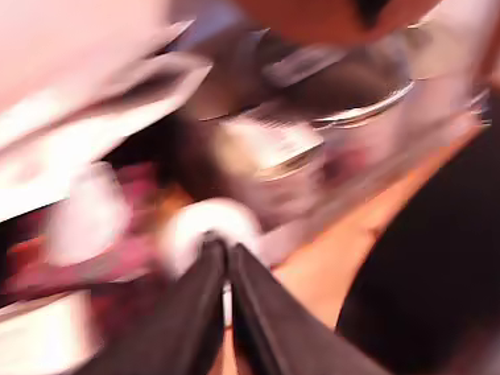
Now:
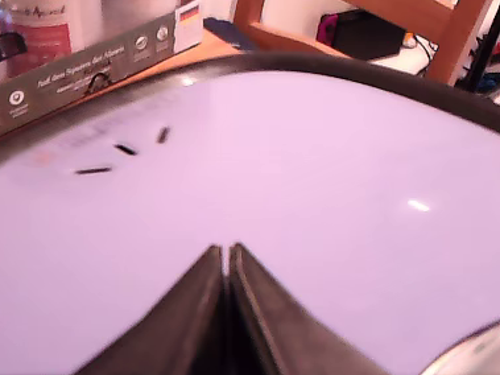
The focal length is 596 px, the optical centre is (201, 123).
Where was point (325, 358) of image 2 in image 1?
on the gripper
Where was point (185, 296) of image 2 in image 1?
on the gripper
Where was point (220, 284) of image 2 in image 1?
on the gripper
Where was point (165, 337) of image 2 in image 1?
on the gripper
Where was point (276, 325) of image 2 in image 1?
on the gripper
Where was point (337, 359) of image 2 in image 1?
on the gripper
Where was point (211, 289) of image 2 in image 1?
on the gripper
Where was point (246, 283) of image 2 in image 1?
on the gripper
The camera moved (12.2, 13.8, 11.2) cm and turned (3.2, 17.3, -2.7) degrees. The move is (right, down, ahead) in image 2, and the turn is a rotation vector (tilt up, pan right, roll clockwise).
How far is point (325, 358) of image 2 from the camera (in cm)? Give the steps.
Same point in image 1: it moves with the camera, so can't triangulate
Depth by eye ~ 8.3 cm
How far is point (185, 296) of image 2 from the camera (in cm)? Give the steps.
Same point in image 1: it moves with the camera, so can't triangulate
Depth by eye ~ 10.4 cm
